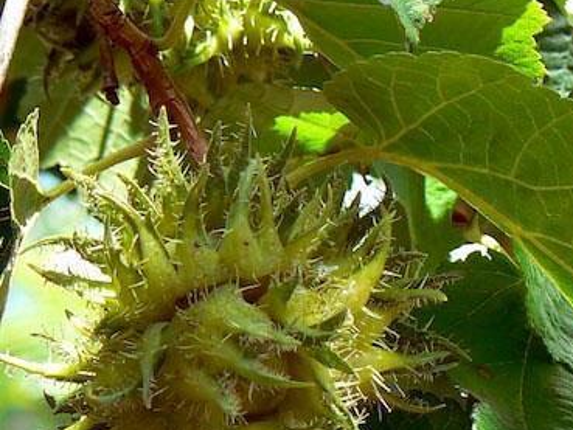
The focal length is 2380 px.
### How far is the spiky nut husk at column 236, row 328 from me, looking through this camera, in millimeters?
335 millimeters

